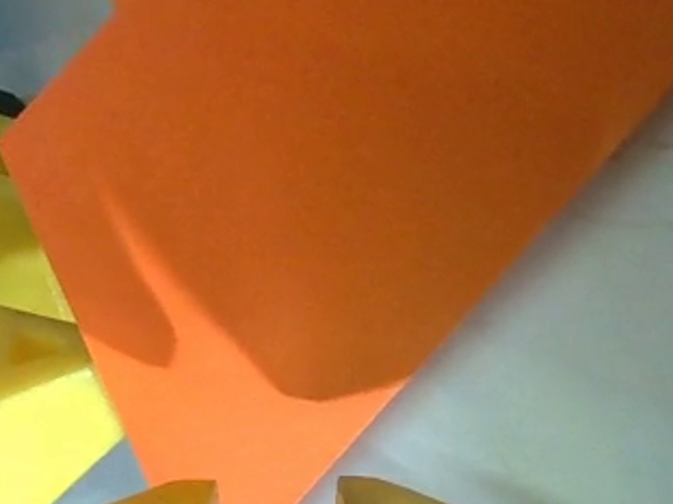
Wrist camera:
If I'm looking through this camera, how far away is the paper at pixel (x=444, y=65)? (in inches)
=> 3.0 inches.
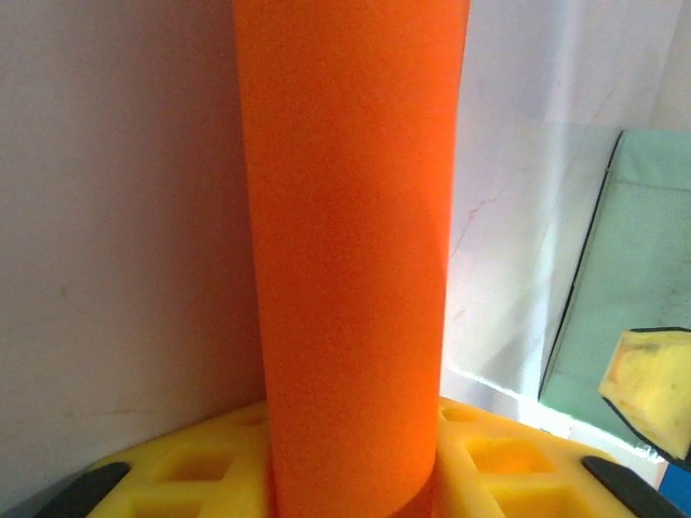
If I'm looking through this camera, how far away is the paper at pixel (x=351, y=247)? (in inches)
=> 1.8 inches.
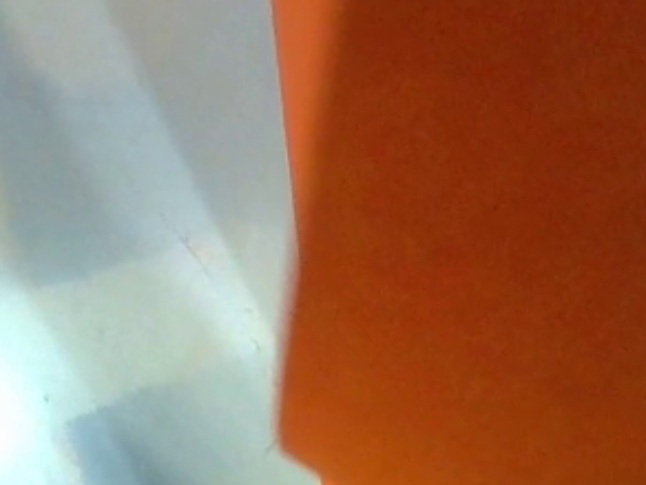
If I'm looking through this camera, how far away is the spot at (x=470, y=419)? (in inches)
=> 3.1 inches.
